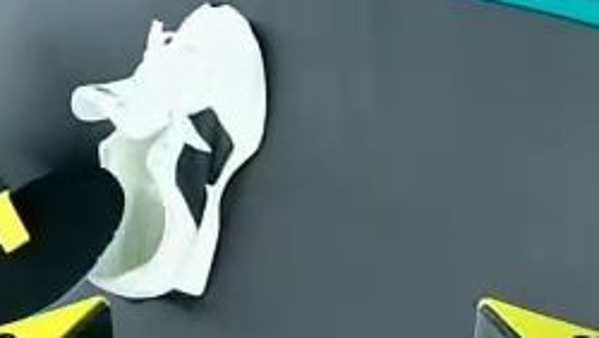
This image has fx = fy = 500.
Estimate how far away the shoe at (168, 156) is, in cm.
45.6
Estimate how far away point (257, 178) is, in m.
0.481
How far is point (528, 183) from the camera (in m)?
0.412
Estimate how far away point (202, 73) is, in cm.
44.3
